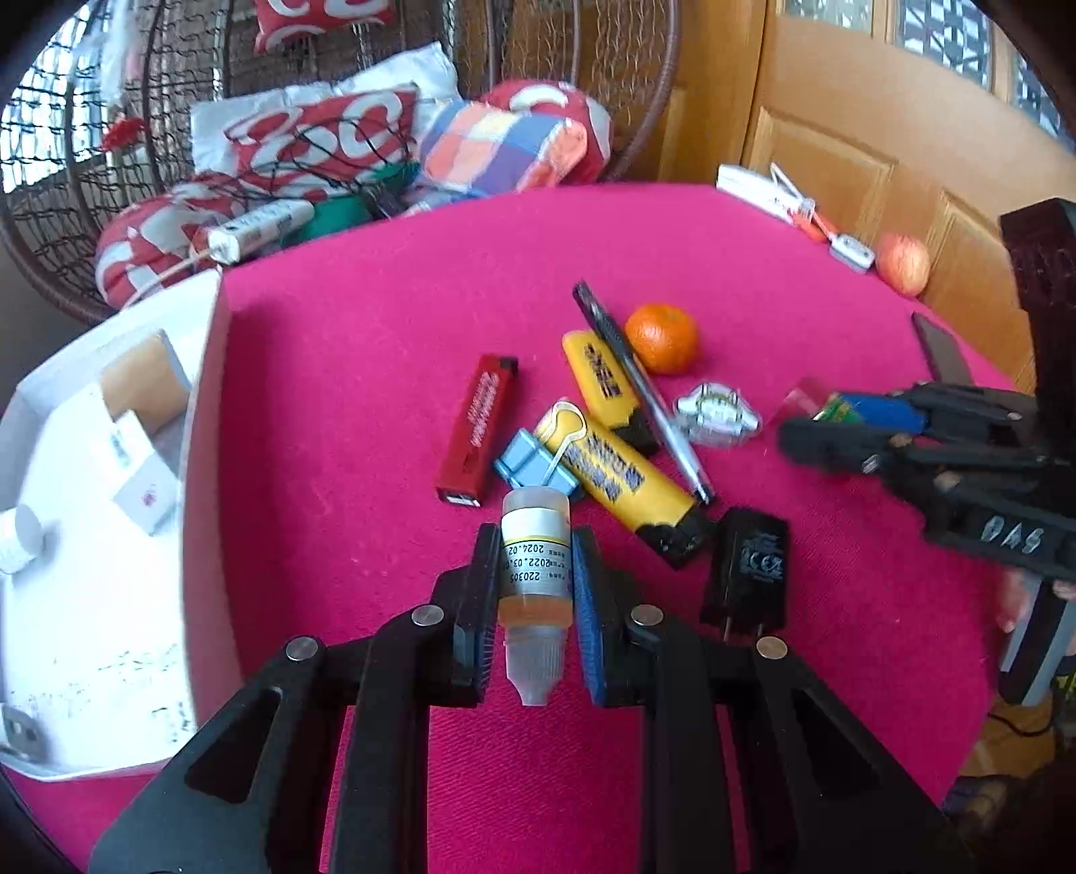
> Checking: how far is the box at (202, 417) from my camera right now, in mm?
144 mm.
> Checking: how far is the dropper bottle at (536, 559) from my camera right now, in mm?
104 mm.
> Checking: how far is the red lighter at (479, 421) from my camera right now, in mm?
171 mm.
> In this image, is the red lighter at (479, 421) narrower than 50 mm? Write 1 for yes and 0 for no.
1
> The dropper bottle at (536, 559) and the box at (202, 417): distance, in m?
0.162 m.
